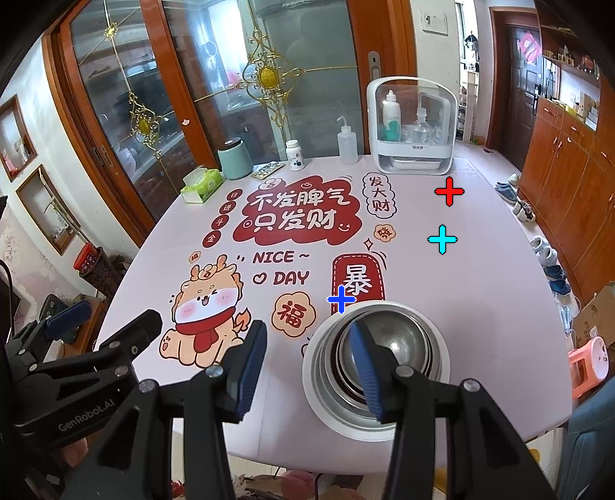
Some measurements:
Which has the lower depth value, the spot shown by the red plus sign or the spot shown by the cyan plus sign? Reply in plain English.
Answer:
The spot shown by the cyan plus sign is in front.
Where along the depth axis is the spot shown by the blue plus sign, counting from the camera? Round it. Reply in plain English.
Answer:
It's about 0.42 meters away.
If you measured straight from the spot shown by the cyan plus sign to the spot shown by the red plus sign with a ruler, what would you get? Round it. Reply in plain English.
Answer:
Best guess: 0.21 meters.
